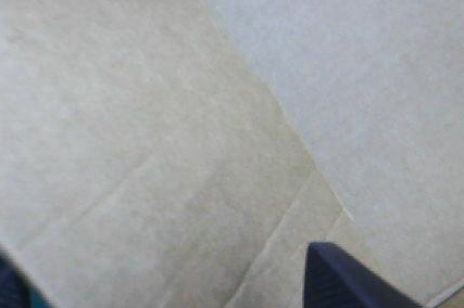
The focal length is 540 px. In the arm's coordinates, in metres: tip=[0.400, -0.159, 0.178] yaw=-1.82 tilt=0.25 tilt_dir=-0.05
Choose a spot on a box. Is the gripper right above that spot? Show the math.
Box: at (122, 162)
Going straight down, the gripper lands at: (167, 280)
Offset right in the image ≈ -0.011 m
Offset up in the image ≈ 0.027 m
Image right, in the arm's axes = (cos(yaw), sin(yaw)) = (cos(-1.82), sin(-1.82)) = (-0.247, -0.969)
Image up, in the arm's axes = (-sin(yaw), cos(yaw)) = (0.969, -0.247)
Move = offset right × image right + offset up × image up = -0.011 × (-0.247, -0.969) + 0.027 × (0.969, -0.247) = (0.029, 0.004) m
New position = tip + move = (0.400, -0.159) + (0.029, 0.004) = (0.429, -0.155) m
Distance to move = √(0.029² + 0.004²) = 0.029 m
Lined up (within 0.02 m)? 0.029 ≥ 0.02, so no
